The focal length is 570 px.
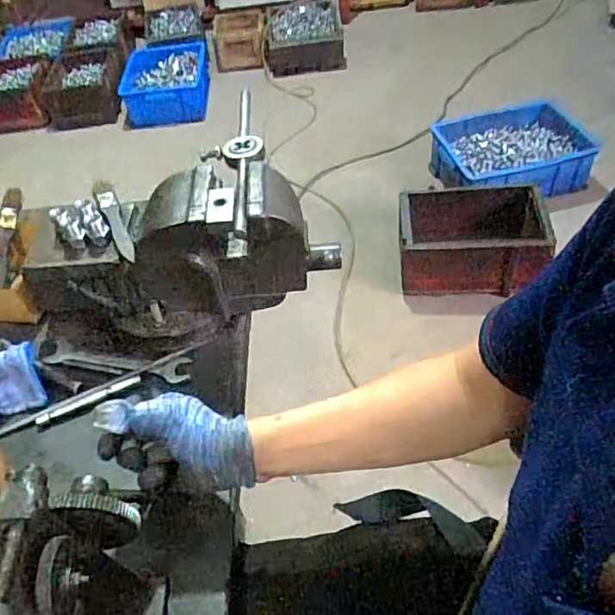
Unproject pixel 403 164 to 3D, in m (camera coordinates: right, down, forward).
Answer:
(0.333, -0.498, 1.979)

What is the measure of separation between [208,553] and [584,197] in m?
1.62

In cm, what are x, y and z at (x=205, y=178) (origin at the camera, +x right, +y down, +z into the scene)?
(-10.6, -13.4, 59.5)

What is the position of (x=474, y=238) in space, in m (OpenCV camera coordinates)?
(0.445, -0.185, 1.524)

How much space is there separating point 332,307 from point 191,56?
157.4 centimetres

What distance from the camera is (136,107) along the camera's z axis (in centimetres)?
242.2

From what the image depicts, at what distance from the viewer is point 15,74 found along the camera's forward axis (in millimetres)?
2446

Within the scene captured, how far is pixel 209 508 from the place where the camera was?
0.50 metres

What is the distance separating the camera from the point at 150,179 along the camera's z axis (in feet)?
8.29

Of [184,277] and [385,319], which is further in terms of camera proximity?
[385,319]

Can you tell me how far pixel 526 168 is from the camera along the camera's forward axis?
1.67m

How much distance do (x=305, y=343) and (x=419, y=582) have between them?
92.5 cm

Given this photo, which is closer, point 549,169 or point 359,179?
point 549,169

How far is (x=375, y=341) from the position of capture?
1461mm

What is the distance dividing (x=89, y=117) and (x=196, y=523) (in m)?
2.31

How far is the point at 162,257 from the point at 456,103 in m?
2.25

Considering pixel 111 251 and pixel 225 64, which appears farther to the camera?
pixel 225 64

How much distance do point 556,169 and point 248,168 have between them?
4.395ft

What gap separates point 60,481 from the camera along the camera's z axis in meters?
0.54

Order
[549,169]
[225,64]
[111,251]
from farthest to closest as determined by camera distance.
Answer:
[225,64] → [549,169] → [111,251]

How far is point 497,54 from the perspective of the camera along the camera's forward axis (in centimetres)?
256.7

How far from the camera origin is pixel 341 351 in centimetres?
144.1

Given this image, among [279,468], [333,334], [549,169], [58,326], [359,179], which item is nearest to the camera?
[279,468]
